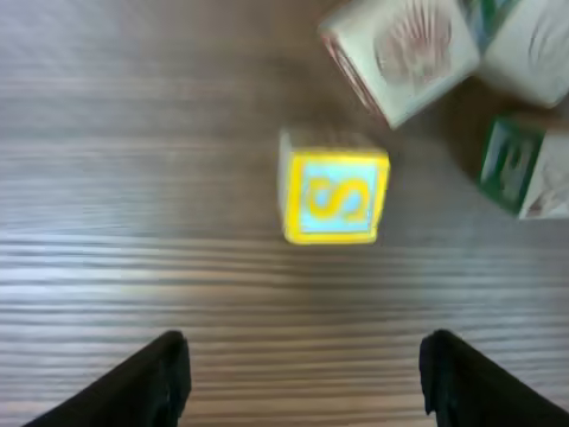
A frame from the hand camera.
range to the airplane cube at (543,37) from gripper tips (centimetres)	10.5
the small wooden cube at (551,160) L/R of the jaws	right
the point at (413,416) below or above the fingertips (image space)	below
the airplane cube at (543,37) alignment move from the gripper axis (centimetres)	6.4 to the right, 7.0 up
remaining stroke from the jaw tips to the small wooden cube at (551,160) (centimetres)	4.7
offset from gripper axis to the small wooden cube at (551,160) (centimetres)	7.7 to the right, 3.4 up
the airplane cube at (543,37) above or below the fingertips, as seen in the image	above
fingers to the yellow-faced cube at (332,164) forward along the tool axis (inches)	1.5
